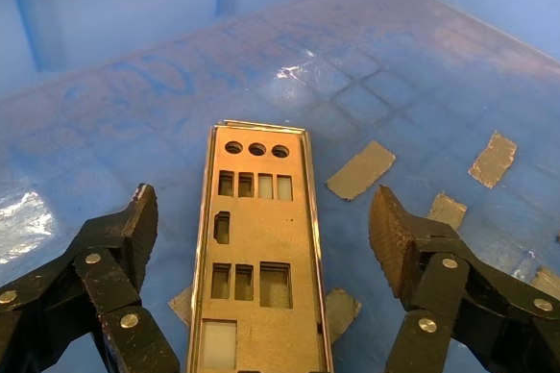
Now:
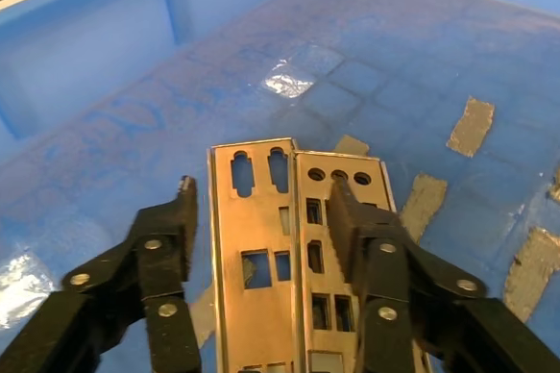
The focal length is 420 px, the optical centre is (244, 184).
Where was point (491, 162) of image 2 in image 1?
[508, 197]
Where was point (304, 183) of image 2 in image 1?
moved
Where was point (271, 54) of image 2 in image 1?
[309, 47]
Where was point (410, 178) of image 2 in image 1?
[431, 196]
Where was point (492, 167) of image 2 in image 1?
[509, 202]
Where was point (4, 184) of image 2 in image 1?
[18, 113]
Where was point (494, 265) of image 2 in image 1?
hidden
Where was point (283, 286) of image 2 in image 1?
moved
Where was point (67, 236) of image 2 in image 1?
[80, 181]
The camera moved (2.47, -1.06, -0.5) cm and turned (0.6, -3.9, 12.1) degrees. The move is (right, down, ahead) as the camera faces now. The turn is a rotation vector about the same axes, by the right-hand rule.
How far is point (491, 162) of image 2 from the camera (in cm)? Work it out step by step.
Same point in image 1: (508, 197)
Lens distortion: small
Without the rotation = (508, 197) rotated by (-0.6, 3.9, -12.1) degrees = (547, 141)
Parallax in x = 547 - 491 = 56 px
Pixels from centre = 547 - 244 = 303 px
Depth = (focal length · move right - pixels from centre · move ahead) / parallax = (420 · 2.47 - 303 · (-0.5)) / 56 = (1037.4 - (-151.5)) / 56 = 1188.9 / 56 = 21.2 cm
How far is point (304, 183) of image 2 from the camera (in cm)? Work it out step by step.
Same point in image 1: it moved, so can't triangulate
Estimated depth ≈ 19.1 cm
